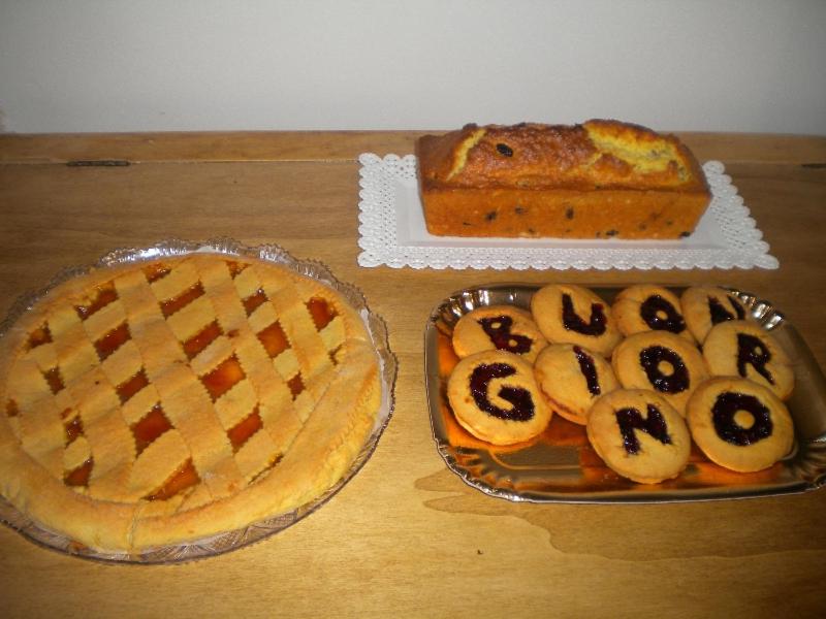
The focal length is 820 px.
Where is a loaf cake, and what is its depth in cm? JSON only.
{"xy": [561, 182], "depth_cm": 68.6}
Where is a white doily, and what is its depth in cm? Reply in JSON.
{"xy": [423, 249], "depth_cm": 70.1}
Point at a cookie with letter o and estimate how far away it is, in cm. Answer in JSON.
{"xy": [739, 424], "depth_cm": 57.0}
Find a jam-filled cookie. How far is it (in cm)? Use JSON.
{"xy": [639, 435], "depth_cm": 55.6}
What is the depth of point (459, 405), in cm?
57.0
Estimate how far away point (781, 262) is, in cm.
72.4
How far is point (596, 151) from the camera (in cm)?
69.2
